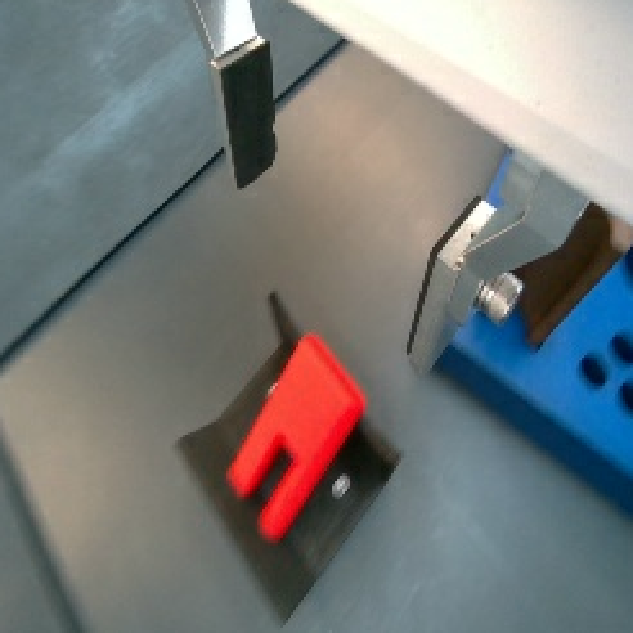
The point at 487,428 sits 31.7 centimeters from the camera.
The image puts the point at 443,222 at a depth of 37.7 centimeters.
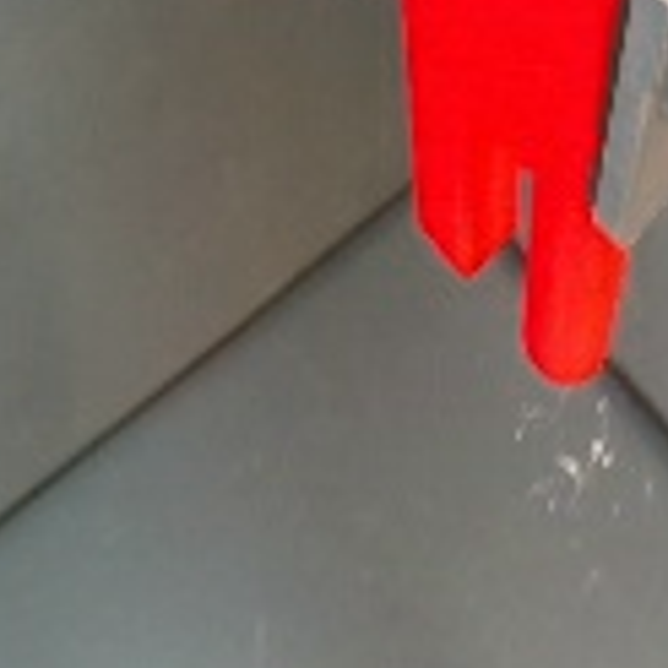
The point at 257,366 sits 38.7 centimeters from the camera.
The image puts the point at 24,507 at a depth of 36.1 centimeters.
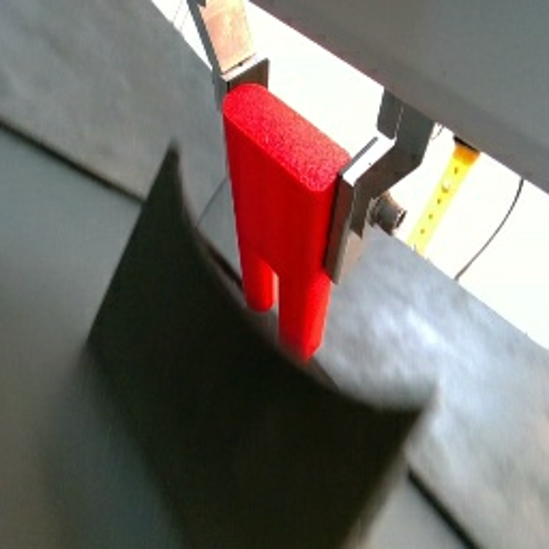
The point at 86,219 sits 24.8 centimeters from the camera.
The image puts the point at 234,352 at a depth of 10.7 centimeters.
